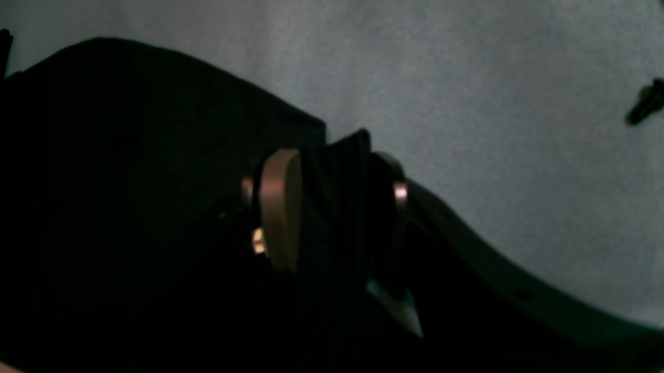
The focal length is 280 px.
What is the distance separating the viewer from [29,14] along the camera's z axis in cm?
20.2

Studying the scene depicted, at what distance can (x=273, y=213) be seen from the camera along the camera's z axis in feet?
0.271

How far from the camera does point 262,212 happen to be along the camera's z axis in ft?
0.272

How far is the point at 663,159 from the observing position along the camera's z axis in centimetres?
9.4
